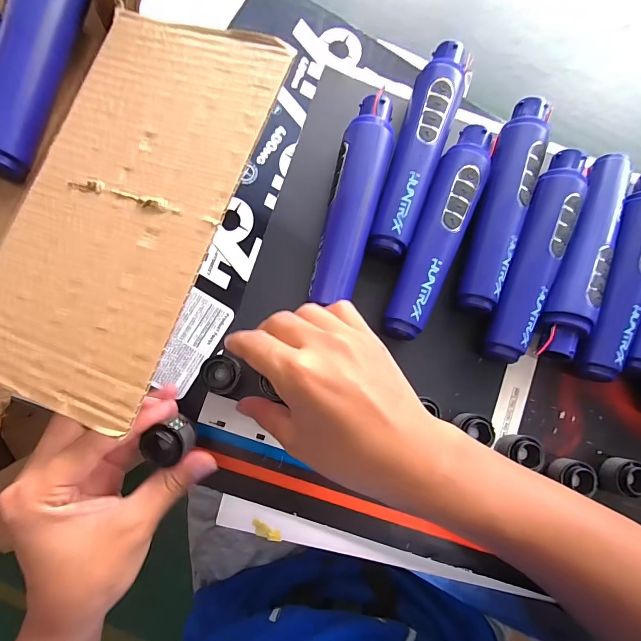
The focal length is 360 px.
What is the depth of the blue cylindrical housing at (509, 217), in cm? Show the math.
Edges: (539, 97), (469, 310)
True size ≈ 18.2 cm
Size in pixels = √((539 − 469)² + (310 − 97)²) = 224 px
Distance = focal length × true size ÷ size in pixels = 360 × 18.2 ÷ 224 = 29.2 cm
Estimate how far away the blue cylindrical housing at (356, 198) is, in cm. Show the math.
Edges: (381, 90), (327, 305)
True size ≈ 17.2 cm
Size in pixels = √((381 − 327)² + (305 − 90)²) = 222 px
Distance = focal length × true size ÷ size in pixels = 360 × 17.2 ÷ 222 = 27.9 cm
